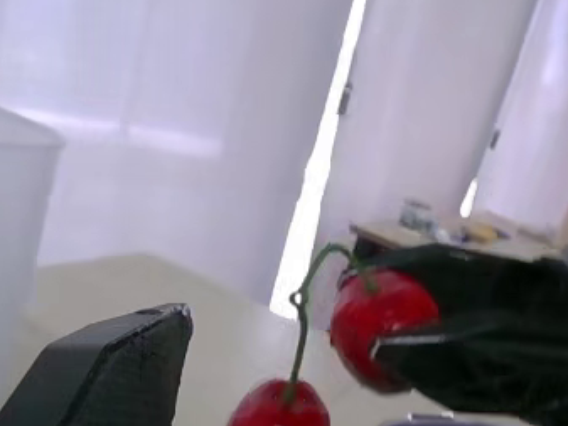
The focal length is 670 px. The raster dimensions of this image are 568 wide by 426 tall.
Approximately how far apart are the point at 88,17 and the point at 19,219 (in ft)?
2.03

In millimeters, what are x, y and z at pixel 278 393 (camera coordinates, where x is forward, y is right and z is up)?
(134, -1, -37)

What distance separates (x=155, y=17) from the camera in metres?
1.02

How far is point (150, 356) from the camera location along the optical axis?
0.09 metres

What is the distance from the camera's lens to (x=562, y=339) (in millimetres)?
152

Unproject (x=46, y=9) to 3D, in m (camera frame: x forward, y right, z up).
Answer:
(0.885, -0.292, 0.252)

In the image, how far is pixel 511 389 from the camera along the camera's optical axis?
14.8 cm

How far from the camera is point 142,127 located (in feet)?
3.50

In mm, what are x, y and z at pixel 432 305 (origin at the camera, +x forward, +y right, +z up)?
(155, 36, -22)

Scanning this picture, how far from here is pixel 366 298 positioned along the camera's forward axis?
5.94 inches

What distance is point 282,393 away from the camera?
0.439 ft

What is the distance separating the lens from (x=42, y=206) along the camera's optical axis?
0.40 metres

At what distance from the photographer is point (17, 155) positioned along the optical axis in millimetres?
369
